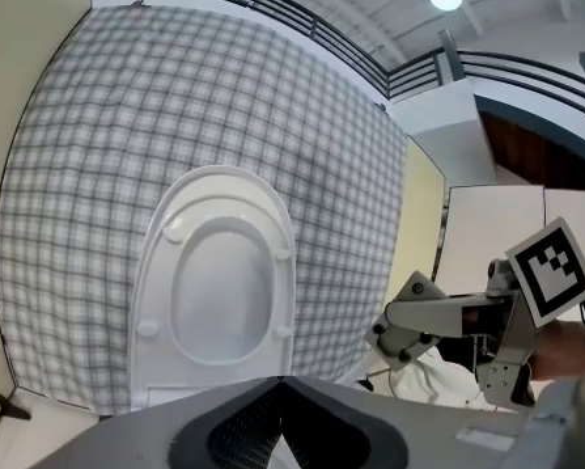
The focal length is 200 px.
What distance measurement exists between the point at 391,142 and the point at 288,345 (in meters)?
1.28

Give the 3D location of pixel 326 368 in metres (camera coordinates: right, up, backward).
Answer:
(0.201, -0.713, -0.912)

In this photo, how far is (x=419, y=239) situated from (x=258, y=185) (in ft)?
4.38

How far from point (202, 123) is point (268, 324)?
0.66 meters

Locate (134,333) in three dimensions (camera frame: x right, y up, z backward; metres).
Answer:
(-0.288, -0.171, -0.263)

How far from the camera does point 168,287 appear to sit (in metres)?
0.31

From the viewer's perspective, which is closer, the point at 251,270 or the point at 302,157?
the point at 251,270

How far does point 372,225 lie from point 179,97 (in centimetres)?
101.9

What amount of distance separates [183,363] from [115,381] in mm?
493

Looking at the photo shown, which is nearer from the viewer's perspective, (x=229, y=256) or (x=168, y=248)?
(x=168, y=248)

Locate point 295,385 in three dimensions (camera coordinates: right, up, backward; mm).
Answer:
(3, -71, -76)

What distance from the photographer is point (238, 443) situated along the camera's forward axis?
0.154 feet

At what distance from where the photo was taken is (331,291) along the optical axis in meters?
0.90

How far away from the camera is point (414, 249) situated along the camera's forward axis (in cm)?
131.4

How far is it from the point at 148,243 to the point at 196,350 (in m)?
0.26

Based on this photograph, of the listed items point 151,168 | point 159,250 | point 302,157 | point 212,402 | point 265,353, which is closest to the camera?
point 212,402

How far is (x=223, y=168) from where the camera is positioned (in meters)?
0.45

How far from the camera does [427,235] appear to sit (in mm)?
1424

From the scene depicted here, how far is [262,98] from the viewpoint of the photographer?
2.307 ft

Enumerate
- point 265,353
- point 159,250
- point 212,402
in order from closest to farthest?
point 212,402 < point 159,250 < point 265,353

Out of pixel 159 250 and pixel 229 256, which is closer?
pixel 159 250

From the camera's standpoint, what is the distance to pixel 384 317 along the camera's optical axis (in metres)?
0.19

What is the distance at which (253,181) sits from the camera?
1.607 feet
